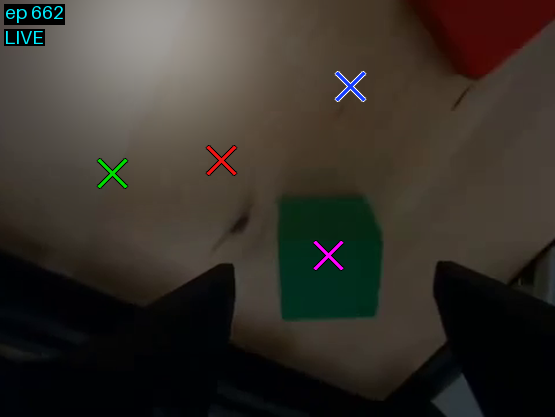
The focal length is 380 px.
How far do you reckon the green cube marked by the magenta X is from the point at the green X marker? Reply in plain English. Looks like 0.076 m.
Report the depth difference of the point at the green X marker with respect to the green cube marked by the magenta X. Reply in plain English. Roughly 0.022 m.
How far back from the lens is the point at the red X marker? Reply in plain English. That's 0.124 m.
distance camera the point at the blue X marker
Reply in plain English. It's 0.112 m away.
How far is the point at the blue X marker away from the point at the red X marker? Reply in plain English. Just about 0.047 m.
